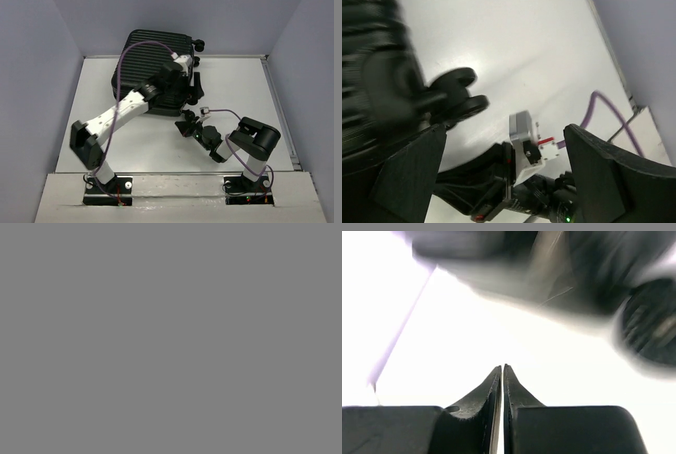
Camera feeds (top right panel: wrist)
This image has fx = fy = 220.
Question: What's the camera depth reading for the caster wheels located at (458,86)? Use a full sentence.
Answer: In this image, the depth of the caster wheels located at (458,86) is roughly 0.188 m.

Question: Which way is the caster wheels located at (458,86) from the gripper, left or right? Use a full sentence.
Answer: Relative to my fingers, the caster wheels located at (458,86) is on my left.

